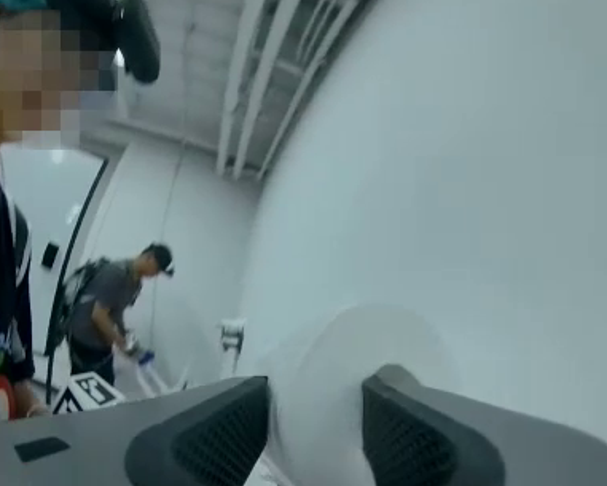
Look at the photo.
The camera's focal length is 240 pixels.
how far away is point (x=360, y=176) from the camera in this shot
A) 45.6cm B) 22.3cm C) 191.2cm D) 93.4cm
A) 45.6cm
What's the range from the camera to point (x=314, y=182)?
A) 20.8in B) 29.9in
B) 29.9in
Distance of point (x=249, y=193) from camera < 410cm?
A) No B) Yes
B) Yes
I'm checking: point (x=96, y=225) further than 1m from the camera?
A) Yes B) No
A) Yes
